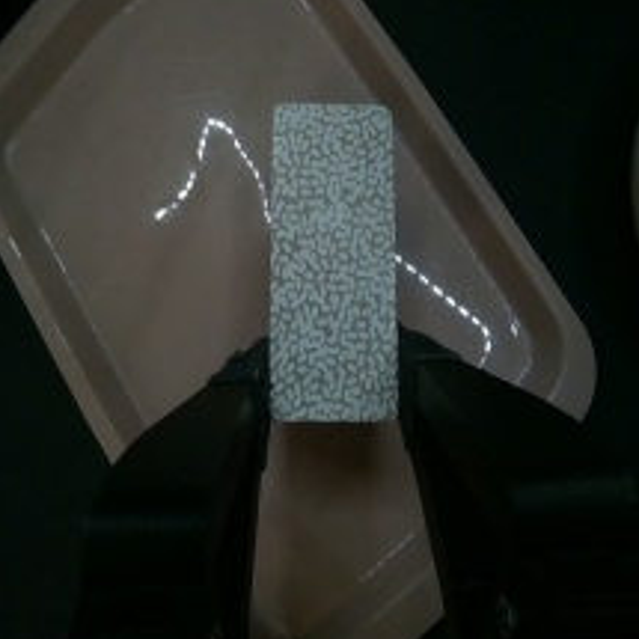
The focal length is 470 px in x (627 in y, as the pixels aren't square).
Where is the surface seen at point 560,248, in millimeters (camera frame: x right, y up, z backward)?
(92, 20, -178)

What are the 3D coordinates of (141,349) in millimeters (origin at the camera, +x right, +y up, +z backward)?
(-65, -8, -169)

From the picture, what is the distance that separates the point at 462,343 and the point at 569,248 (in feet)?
0.17

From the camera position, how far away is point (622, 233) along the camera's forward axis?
180mm

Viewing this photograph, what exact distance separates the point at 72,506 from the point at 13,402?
0.118 feet

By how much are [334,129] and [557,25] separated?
121 millimetres

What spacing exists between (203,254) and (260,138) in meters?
0.04

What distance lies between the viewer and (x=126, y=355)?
16.8 centimetres

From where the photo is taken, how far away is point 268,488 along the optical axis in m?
0.17

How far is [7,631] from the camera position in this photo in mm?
161

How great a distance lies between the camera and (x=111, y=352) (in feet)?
0.55

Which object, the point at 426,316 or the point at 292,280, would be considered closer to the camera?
the point at 292,280

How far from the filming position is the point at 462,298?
17.3cm

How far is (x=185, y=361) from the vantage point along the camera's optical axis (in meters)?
0.17

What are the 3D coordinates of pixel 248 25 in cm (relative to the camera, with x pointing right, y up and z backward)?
(-2.9, 8.9, -18.5)

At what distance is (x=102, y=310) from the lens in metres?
0.17

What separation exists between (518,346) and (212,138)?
0.13 metres

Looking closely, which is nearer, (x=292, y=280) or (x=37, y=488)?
(x=292, y=280)

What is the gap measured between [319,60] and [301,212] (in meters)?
0.08

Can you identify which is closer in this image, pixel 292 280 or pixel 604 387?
pixel 292 280

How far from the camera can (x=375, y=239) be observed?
0.13 meters
